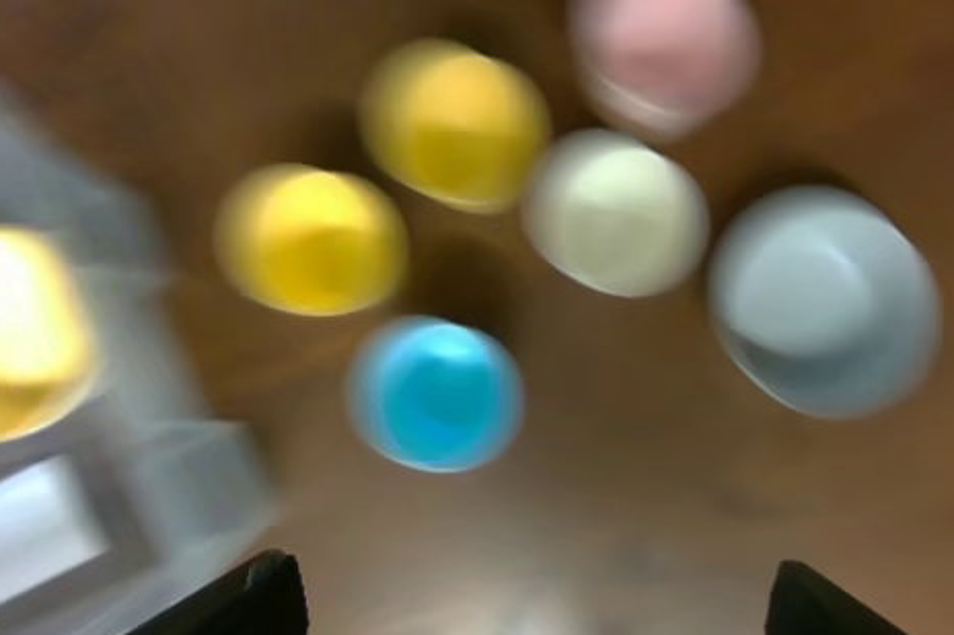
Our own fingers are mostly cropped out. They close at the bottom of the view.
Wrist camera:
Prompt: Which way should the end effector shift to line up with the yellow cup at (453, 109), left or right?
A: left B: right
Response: A: left

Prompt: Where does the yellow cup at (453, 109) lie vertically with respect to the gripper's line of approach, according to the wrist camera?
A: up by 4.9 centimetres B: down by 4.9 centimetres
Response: A: up by 4.9 centimetres

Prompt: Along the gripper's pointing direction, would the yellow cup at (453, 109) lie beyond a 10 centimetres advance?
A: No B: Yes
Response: B: Yes

